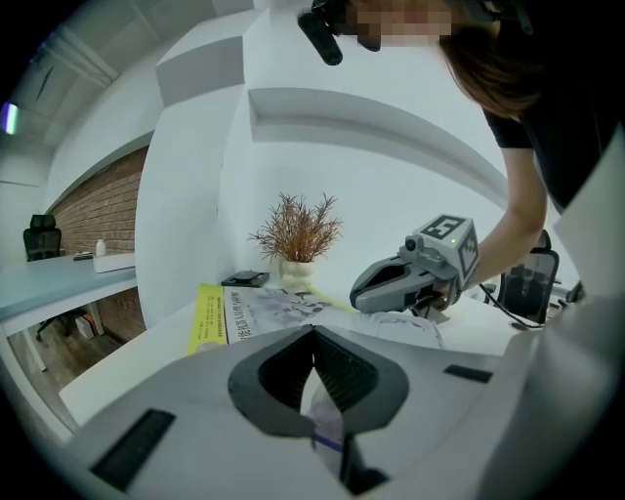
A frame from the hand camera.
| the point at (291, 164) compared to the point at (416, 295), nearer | The point at (416, 295). |
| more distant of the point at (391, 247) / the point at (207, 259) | The point at (391, 247). |
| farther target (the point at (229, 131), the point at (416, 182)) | The point at (416, 182). |
